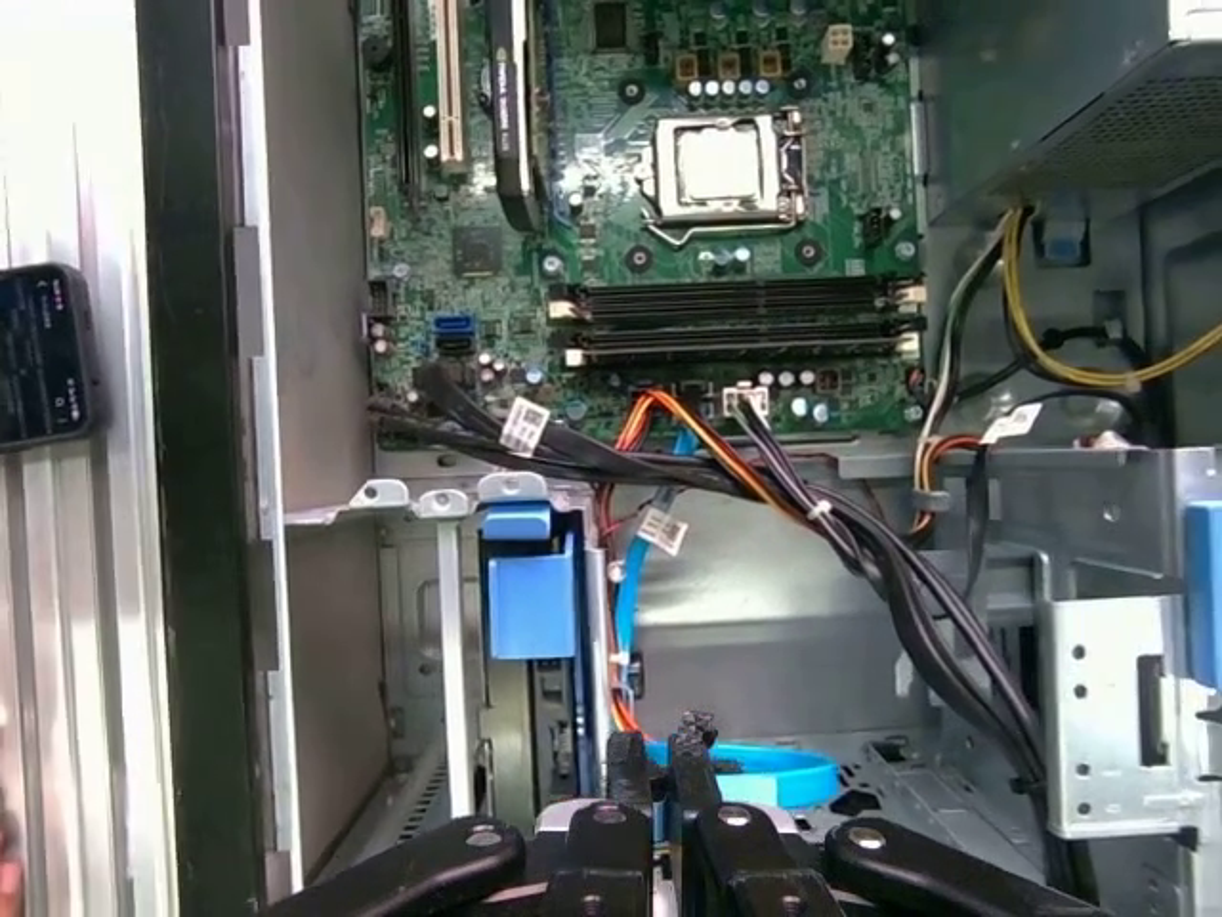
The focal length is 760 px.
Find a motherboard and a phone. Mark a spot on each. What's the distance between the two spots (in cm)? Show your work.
Motherboard: pixel (631, 195), depth ≈ 33.3 cm
Phone: pixel (48, 363), depth ≈ 33.4 cm
Gap in the image plane ≈ 27.1 cm
Depth gap = 33.4 - 33.3 = 0.1 cm
Total distance = √(gap in the image plane² + depth gap²) = √(27.1² + 0.1²) = 27.1 cm
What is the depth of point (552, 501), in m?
0.20
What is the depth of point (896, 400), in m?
0.34
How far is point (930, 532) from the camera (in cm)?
30.7
